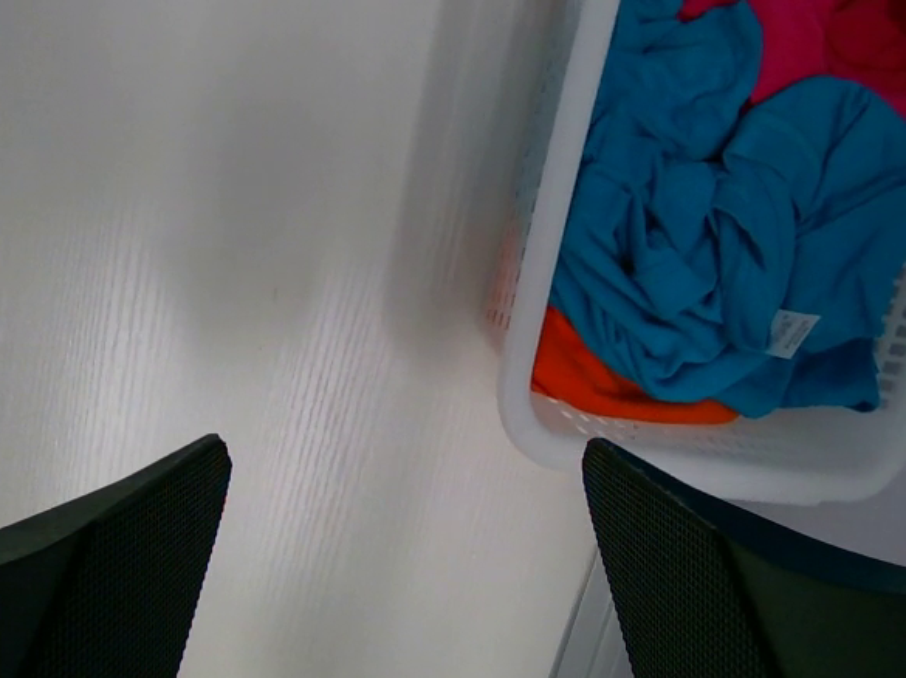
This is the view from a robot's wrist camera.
Question: Estimate the left/right move needed to align the gripper with the basket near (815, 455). (Unit: cm) Leave out the unit. Count right as positive.
Answer: +22.1

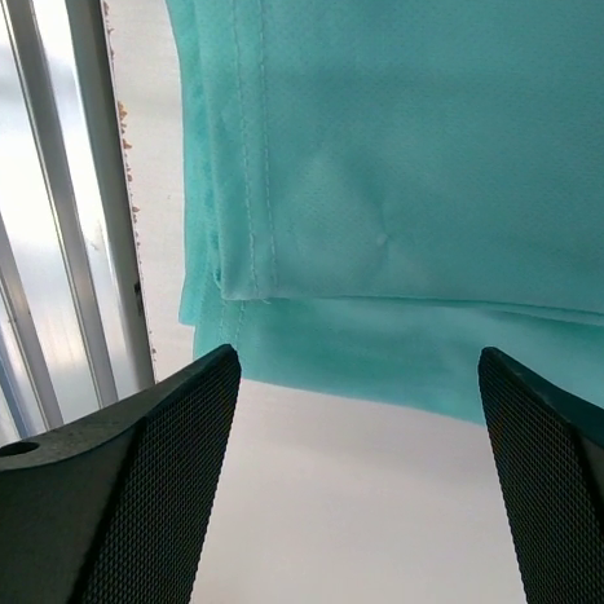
Question: Estimate the left/right move needed to align the gripper with the teal cloth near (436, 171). (Unit: cm) Leave out the unit. Count right as positive.
Answer: +2.3

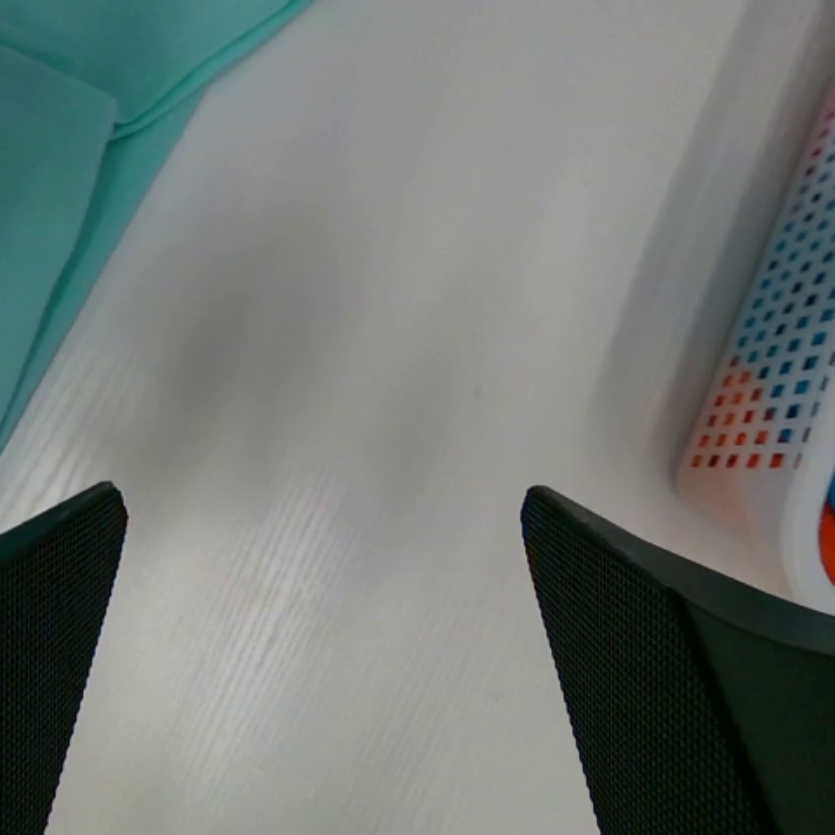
Question: Estimate the left/right move needed to align the gripper with the basket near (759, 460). (Unit: cm) Leave out the unit. Use signs: + is right.
Answer: +17.4

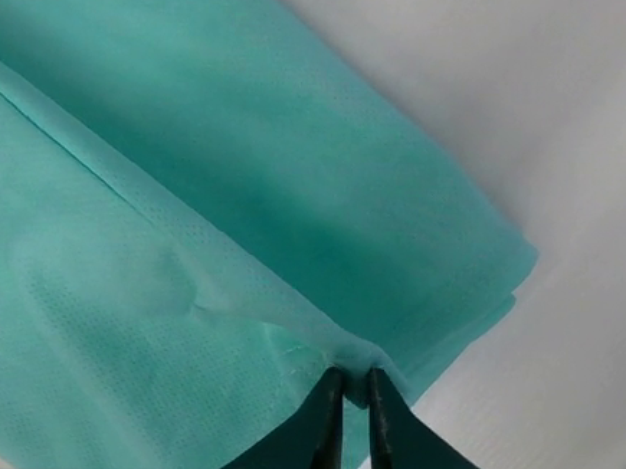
Question: Estimate the left/right move needed to align the gripper with the teal cloth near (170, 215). (Unit: cm) Leave out the unit. Use signs: + is right.
Answer: -5.5

